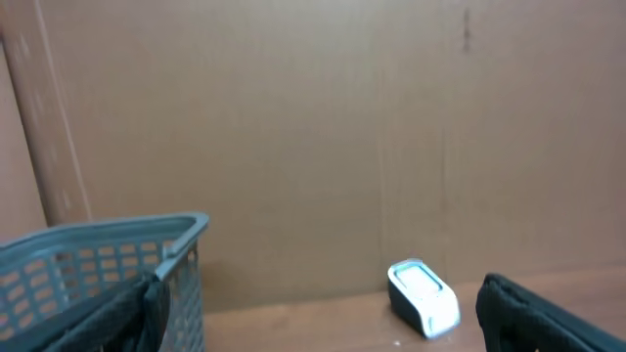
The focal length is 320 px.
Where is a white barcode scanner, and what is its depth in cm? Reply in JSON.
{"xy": [424, 303], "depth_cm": 57.2}
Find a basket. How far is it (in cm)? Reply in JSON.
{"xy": [70, 260], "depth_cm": 50.8}
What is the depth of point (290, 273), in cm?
72.8
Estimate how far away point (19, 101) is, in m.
0.652
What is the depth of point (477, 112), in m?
0.667
